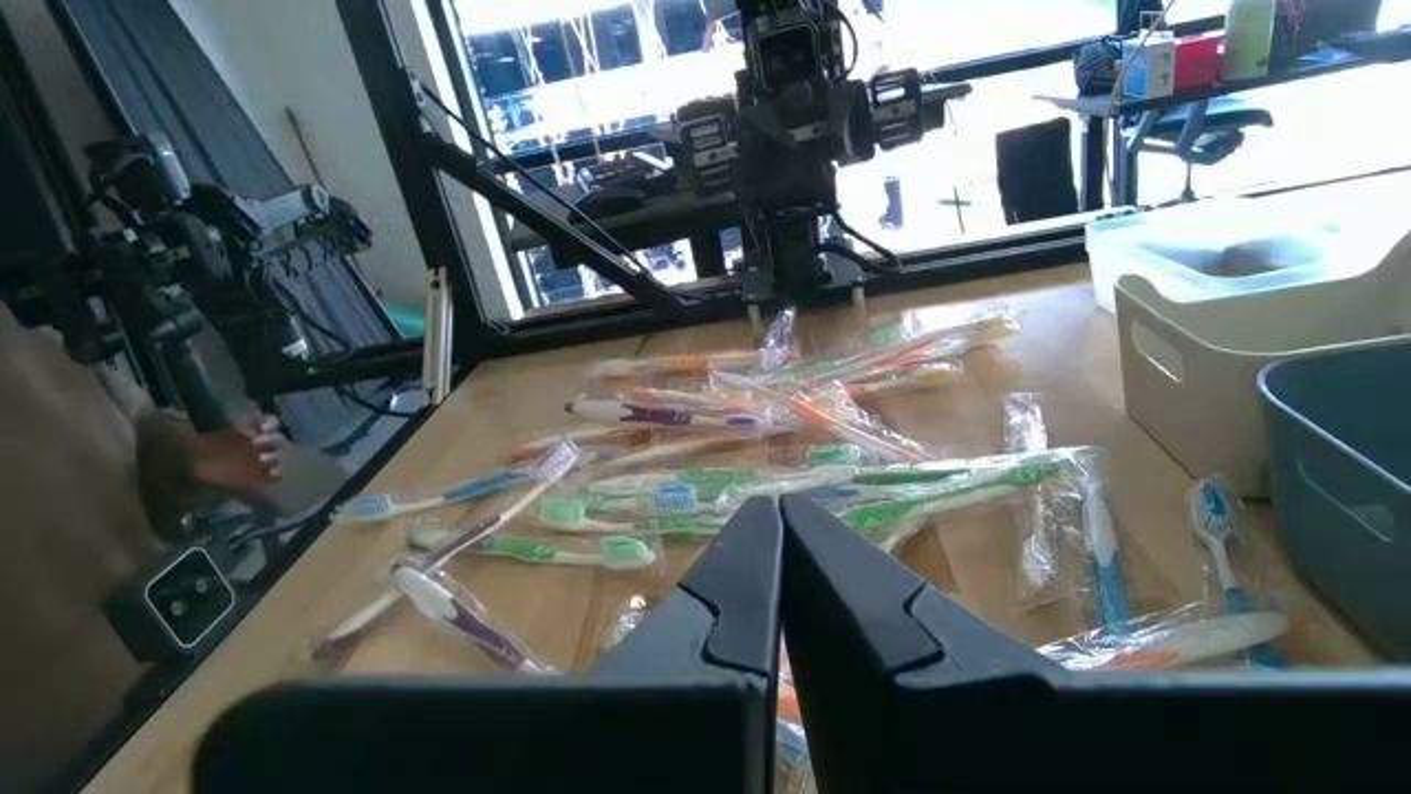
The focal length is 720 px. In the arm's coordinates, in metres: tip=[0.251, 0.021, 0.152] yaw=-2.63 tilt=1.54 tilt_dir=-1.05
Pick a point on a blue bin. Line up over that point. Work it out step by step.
Blue bin: pixel (1339, 393)
Going straight down, the gripper lands: below the image
Error right in the image ≈ 0.239 m
Error up in the image ≈ 0.188 m
Image right, in the arm's axes = (cos(yaw), sin(yaw)) = (cos(-2.63), sin(-2.63)) = (-0.872, -0.490)
Image up, in the arm's axes = (-sin(yaw), cos(yaw)) = (0.490, -0.872)
Move = error right * image right + error up * image up = 0.239 * (-0.872, -0.490) + 0.188 * (0.490, -0.872) = (-0.116, -0.281) m
Target = tip + move = (0.251, 0.021) + (-0.116, -0.281) = (0.135, -0.260) m
Length of the move = sqrt((-0.116)^2 + (-0.281)^2) = 0.304 m
Lined up before moving (within 0.02 m)? 0.304 >= 0.02, so no
